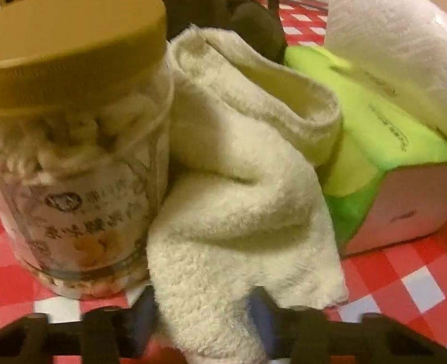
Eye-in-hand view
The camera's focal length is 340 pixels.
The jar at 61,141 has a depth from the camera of 10.3 cm.
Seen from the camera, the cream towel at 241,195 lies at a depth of 15.1 cm.
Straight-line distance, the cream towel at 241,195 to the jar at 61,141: 8.0 cm.
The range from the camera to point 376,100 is 17.0 cm.
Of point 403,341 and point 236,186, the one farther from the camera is point 236,186.
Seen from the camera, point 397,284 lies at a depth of 18.5 cm.
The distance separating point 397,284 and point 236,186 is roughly 12.3 cm.
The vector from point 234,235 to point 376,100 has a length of 10.6 cm.
